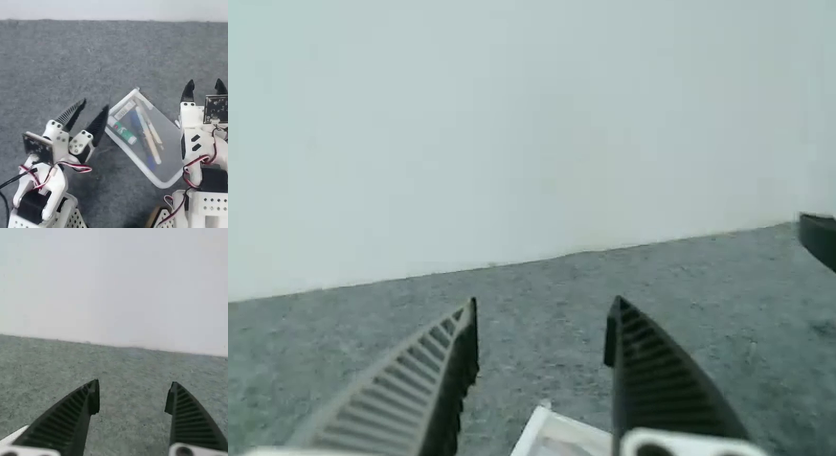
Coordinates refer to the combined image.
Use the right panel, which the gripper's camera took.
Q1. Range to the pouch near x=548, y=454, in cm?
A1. I'd say 31.7 centimetres.

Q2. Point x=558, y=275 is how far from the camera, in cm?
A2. About 55.5 centimetres.

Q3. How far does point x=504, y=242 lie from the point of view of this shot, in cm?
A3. Around 57.0 centimetres.

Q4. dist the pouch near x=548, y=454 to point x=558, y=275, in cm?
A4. Roughly 25.7 centimetres in a straight line.

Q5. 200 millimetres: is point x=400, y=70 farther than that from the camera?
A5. yep

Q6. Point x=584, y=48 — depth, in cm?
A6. Looks like 51.1 centimetres.

